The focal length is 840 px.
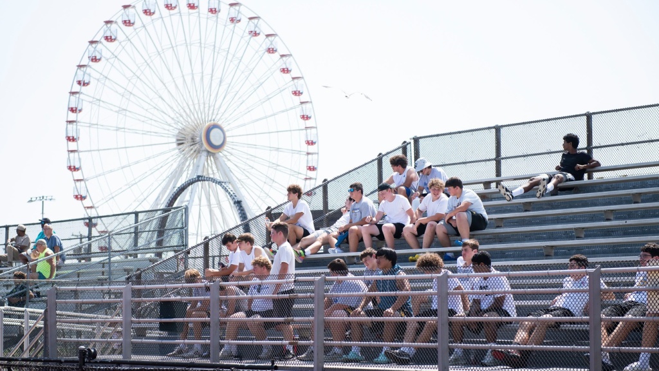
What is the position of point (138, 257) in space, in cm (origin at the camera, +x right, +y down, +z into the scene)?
(-343, 129, 1498)

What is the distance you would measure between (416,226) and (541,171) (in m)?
3.27

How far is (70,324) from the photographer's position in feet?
28.8

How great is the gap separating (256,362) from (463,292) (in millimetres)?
1984

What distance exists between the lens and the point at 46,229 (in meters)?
14.5

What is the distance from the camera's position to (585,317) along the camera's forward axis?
5.85 m

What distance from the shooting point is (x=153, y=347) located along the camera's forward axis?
788 centimetres

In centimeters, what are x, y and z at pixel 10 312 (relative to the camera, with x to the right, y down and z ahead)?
(-382, 152, 1002)

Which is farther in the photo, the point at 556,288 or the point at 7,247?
the point at 7,247

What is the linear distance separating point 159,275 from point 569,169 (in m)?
5.81

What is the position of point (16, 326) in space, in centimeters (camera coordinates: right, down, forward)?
(-365, 165, 974)

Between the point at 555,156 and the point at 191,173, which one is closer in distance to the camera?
the point at 555,156

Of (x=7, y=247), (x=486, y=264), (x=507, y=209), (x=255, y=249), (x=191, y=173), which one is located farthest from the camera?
(x=191, y=173)

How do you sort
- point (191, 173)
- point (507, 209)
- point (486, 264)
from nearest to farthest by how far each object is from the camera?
point (486, 264) → point (507, 209) → point (191, 173)

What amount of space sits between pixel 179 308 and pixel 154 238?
283 inches

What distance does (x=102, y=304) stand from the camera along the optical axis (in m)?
8.97

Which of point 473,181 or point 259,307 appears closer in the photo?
point 259,307

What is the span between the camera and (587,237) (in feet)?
34.4

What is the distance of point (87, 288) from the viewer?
8.21 meters

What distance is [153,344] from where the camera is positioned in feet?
25.9

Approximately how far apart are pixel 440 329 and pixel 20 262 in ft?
38.1

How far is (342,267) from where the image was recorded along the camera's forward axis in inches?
299

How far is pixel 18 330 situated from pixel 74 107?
18.9 m
